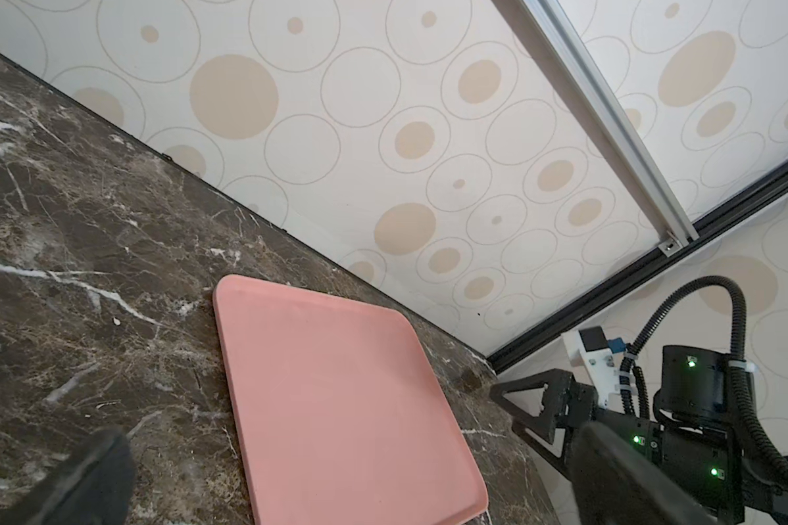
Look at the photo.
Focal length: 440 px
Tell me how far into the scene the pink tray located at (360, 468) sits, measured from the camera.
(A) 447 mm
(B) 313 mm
A
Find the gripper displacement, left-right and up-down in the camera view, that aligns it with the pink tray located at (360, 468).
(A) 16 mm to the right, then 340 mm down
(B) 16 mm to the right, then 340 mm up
A
